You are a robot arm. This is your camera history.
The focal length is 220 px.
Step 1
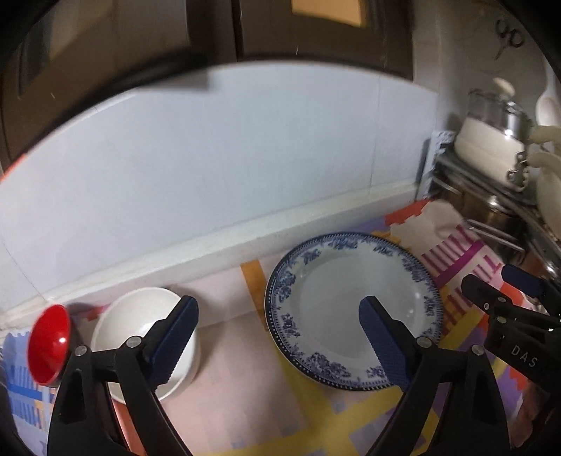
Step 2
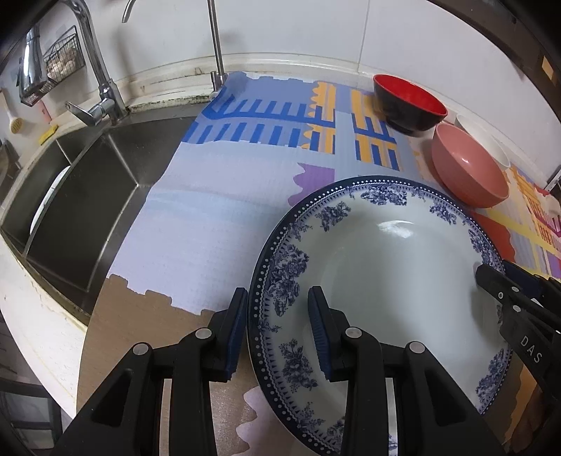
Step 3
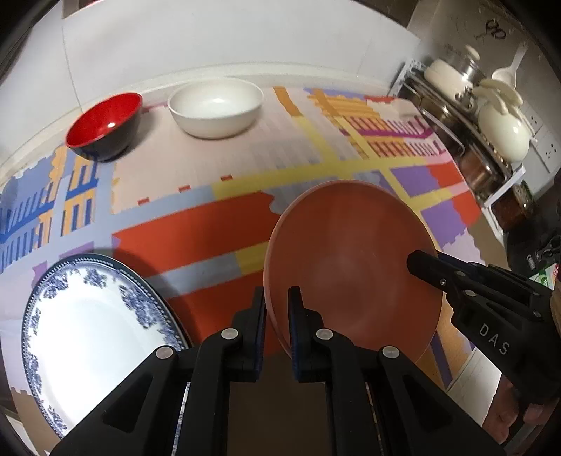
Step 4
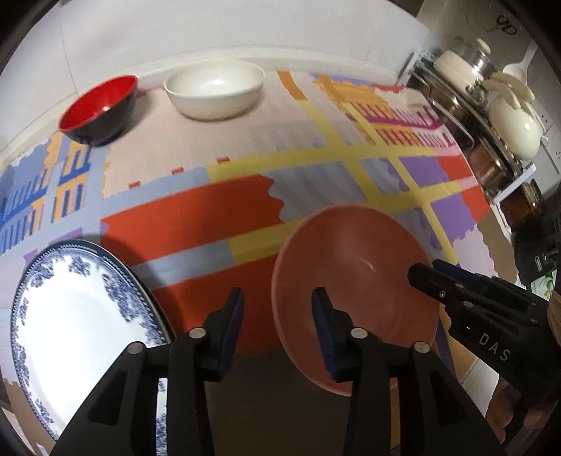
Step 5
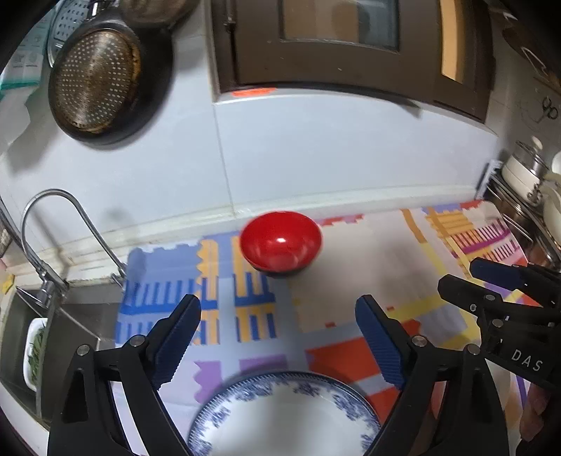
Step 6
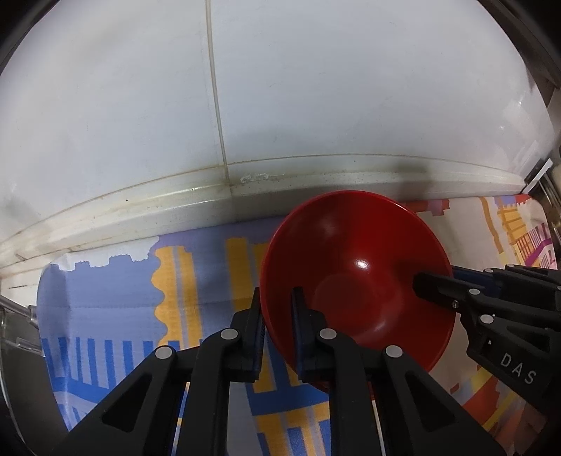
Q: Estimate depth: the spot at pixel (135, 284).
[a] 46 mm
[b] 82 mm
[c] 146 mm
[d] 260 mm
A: c
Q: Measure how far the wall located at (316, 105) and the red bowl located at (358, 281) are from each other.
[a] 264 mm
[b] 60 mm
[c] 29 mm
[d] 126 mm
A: d
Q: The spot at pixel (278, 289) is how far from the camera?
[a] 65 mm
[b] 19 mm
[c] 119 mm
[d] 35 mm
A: c
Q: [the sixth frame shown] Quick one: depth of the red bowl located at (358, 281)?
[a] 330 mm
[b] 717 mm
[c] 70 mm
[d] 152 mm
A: d
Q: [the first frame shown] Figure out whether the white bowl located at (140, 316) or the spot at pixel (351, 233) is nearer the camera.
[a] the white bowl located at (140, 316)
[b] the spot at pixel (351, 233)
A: a
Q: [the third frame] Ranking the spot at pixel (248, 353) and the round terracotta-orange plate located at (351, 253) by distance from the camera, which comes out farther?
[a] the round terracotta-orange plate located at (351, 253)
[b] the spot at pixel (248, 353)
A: a
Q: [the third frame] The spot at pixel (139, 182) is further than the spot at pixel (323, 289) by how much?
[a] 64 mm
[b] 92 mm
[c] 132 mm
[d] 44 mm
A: a
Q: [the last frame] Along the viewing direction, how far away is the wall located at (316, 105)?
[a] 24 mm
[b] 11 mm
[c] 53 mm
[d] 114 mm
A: d
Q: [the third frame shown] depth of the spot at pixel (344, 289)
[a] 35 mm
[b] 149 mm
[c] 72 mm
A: b
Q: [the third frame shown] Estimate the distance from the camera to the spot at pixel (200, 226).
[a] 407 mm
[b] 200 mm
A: b
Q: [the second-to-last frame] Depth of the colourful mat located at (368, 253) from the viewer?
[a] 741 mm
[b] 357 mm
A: b
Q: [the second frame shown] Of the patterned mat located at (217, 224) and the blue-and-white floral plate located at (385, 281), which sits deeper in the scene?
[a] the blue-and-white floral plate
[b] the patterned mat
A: b
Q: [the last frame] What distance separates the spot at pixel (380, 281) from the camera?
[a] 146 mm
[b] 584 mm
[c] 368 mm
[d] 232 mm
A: a
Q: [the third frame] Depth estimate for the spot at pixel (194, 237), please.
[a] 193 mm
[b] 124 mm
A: a
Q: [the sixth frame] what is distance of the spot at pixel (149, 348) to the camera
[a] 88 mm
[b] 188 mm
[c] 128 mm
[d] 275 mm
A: c
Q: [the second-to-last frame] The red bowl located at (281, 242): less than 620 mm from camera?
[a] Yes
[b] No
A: a
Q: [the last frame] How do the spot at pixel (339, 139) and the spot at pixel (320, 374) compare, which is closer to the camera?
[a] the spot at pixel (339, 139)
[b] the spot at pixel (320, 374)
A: b
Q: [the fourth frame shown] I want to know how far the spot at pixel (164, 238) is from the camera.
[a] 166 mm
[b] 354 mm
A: a
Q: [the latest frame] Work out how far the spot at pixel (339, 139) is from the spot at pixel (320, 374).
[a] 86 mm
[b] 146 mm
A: b
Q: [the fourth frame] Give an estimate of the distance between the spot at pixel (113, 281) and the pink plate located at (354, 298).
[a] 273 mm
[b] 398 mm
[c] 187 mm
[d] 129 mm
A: c
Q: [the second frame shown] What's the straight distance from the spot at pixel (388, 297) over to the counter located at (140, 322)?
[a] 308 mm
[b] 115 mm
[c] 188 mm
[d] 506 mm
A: c
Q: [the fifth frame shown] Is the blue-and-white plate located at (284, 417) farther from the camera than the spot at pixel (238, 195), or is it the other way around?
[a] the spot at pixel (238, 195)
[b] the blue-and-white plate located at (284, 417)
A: a
